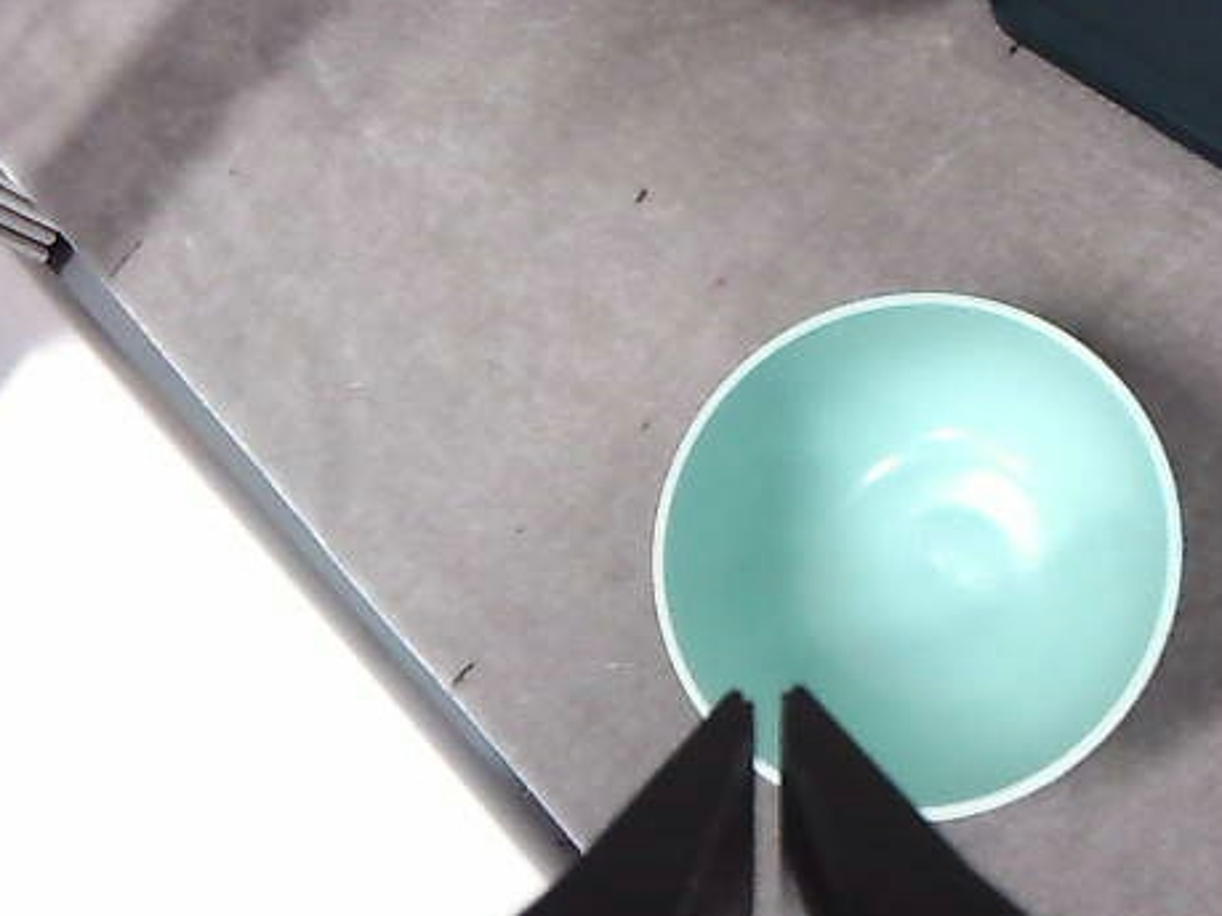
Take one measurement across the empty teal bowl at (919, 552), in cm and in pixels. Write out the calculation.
Actual span ≈ 10.8 cm
Opposite edges: (689, 432), (1163, 650)
Span in the image = √((1163 - 689)² + (650 - 432)²) = 522 px
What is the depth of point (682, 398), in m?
0.36
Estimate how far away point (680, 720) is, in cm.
33.5
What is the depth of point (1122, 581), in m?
0.27
